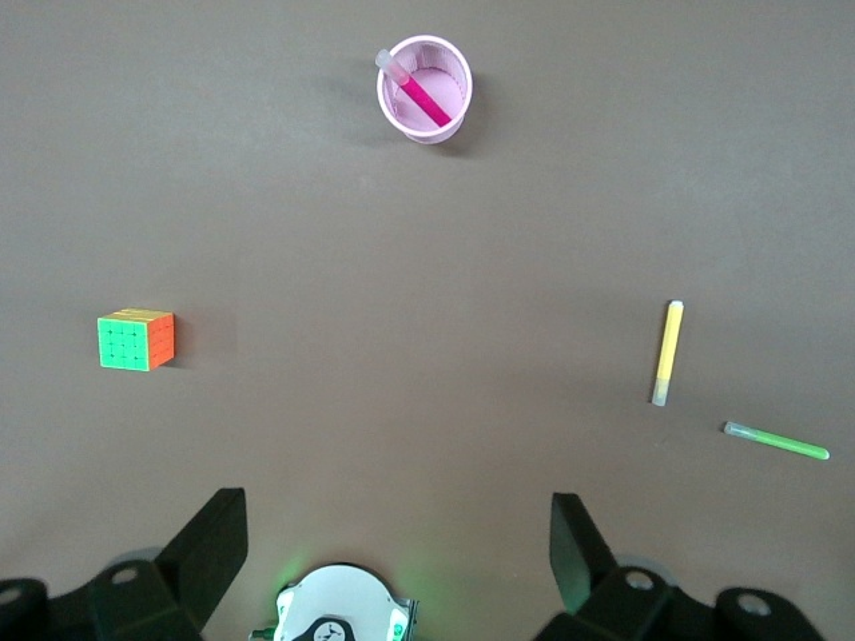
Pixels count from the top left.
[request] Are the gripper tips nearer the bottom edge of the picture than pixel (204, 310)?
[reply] yes
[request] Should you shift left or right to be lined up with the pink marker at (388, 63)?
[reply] left
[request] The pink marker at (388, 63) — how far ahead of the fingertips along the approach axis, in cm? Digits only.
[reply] 33.1
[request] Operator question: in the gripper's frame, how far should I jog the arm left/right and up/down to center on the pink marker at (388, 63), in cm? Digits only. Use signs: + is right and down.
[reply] (-3.0, -27.4)
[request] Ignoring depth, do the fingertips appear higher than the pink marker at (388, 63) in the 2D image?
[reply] no
